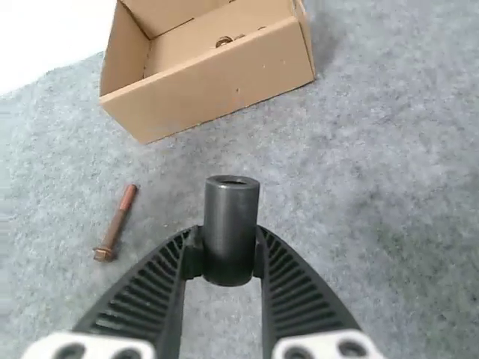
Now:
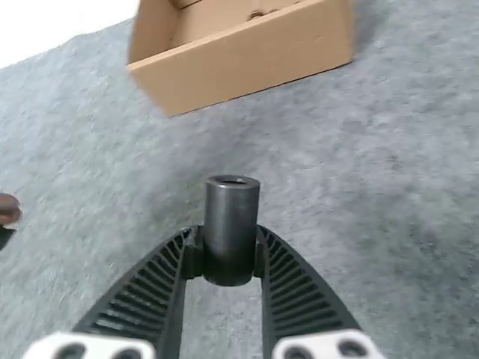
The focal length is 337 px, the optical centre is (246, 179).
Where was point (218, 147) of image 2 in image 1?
[193, 170]
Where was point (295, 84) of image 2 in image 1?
[263, 104]
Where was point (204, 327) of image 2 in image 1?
[189, 349]
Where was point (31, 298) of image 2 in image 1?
[14, 335]
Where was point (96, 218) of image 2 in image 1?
[76, 249]
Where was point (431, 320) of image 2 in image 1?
[403, 320]
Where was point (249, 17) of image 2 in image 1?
[218, 44]
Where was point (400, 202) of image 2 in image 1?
[367, 209]
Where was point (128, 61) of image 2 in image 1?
[102, 93]
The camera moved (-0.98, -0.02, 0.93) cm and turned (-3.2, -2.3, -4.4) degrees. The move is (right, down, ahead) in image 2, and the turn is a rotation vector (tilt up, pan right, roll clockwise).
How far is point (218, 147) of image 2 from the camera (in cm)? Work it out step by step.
Match in image 1: (193, 170)
Lens distortion: small
Corrected for the turn = (193, 170) rotated by (3.2, 2.3, 4.4) degrees = (208, 148)
Parallax in x = 208 - 218 = -10 px
Pixels from centre = 208 - 246 = -38 px
Depth = (focal length * move right - pixels from centre * move ahead) / parallax = (337 * (-0.98) - (-38) * 0.93) / (-10) = (-330.26 - (-35.34)) / (-10) = -294.92 / (-10) = 29.5 cm
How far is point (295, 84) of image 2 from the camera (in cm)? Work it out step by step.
Match in image 1: (263, 104)
Lens distortion: small
Corrected for the turn = (263, 104) rotated by (3.2, 2.3, 4.4) degrees = (283, 86)
Parallax in x = 283 - 295 = -12 px
Pixels from centre = 283 - 246 = 37 px
Depth = (focal length * move right - pixels from centre * move ahead) / parallax = (337 * (-0.98) - 37 * 0.93) / (-12) = (-330.26 - 34.41) / (-12) = -364.67 / (-12) = 30.4 cm
